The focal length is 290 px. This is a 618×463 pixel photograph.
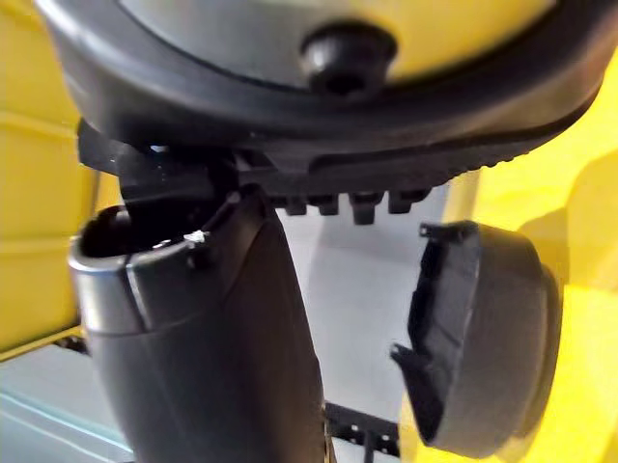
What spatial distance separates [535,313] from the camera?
134 millimetres

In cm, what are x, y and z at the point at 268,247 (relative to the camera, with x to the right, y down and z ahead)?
(-1.1, 0.3, 7.3)

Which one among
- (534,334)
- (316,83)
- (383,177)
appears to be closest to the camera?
(316,83)

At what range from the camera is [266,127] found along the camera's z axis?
0.056 meters

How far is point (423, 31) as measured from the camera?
0.046m

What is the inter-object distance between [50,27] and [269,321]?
70mm

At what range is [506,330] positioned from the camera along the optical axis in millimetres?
136

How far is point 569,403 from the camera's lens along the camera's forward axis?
122 mm

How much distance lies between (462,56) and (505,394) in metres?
0.152

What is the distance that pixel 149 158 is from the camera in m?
0.066

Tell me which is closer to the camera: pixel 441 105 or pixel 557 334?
pixel 441 105

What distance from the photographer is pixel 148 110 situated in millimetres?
56

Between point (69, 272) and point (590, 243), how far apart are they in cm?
39.3

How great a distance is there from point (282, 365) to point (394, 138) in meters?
0.058

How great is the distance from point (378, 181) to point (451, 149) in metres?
0.023

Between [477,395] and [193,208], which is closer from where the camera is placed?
[193,208]

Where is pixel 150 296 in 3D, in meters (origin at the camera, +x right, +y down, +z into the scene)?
(-0.026, 0.009, 0.046)

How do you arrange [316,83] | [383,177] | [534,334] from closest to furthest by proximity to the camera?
[316,83] < [383,177] < [534,334]

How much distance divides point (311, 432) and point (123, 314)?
0.216 feet

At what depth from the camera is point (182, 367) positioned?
0.051 meters

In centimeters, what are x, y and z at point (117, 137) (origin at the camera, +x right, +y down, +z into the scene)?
(-4.4, -2.2, 6.4)

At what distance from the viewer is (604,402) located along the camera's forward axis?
0.106 metres

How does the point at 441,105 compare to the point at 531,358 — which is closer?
the point at 441,105
